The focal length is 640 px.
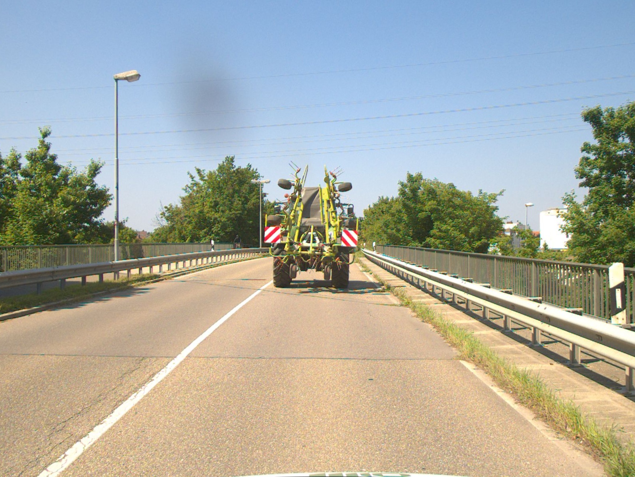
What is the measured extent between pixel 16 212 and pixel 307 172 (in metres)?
18.2

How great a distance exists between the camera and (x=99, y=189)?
114 ft

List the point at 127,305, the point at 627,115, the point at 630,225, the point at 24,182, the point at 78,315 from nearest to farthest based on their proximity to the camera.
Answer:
1. the point at 78,315
2. the point at 127,305
3. the point at 630,225
4. the point at 627,115
5. the point at 24,182

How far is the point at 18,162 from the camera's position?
1283 inches

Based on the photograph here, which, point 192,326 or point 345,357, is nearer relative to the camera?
point 345,357

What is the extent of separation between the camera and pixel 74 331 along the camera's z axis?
413 inches

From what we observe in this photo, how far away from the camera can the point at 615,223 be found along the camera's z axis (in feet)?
95.6

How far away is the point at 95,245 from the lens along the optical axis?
106 feet

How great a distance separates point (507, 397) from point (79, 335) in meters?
6.65

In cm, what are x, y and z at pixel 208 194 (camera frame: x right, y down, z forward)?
(-1239, -474, 7321)

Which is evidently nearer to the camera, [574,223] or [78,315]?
[78,315]

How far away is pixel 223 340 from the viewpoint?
9.46 m

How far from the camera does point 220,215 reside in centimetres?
6650

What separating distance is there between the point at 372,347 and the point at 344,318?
3176mm

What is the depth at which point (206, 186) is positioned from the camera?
7860 cm

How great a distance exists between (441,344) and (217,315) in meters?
4.91

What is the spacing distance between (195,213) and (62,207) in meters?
34.5

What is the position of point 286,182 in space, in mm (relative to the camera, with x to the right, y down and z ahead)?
(-847, -1462, 17684)

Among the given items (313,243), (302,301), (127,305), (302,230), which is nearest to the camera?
(127,305)

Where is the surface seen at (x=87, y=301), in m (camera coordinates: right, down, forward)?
(-5.32, 1.39, 14.90)

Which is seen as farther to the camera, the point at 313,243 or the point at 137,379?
the point at 313,243

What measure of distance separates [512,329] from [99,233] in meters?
28.9

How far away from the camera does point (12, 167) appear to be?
32560 mm
